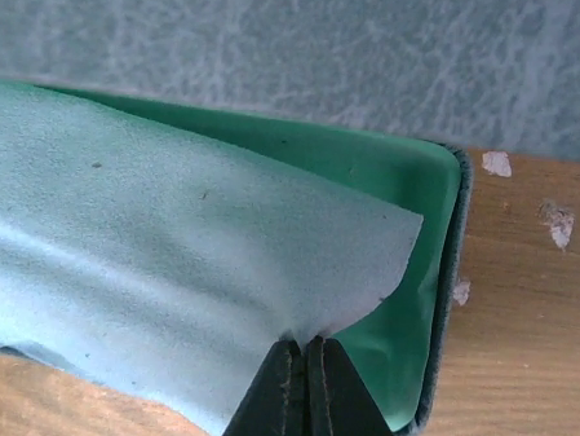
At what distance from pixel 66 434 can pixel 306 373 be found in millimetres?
93

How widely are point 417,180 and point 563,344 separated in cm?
5.8

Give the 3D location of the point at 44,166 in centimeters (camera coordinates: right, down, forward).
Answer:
(-4.3, -0.9, 9.0)

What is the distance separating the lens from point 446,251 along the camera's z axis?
0.104 metres

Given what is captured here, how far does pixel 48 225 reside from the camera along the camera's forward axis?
0.092 m

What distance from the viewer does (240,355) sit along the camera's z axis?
0.094 meters

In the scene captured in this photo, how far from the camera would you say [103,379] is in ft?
0.332

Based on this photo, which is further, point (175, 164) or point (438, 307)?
point (438, 307)

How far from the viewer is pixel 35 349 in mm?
104

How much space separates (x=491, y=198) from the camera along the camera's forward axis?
11.6 centimetres

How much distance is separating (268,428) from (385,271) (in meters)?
0.033

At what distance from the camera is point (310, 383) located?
0.078 metres

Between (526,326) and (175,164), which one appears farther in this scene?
(526,326)

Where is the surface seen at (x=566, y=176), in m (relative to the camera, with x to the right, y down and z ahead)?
(0.063, -0.009, 0.113)

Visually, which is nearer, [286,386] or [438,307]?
[286,386]

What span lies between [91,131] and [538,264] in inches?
3.95

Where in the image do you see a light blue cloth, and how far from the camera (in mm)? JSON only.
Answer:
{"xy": [123, 243], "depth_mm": 91}

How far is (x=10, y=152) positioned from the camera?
91 millimetres
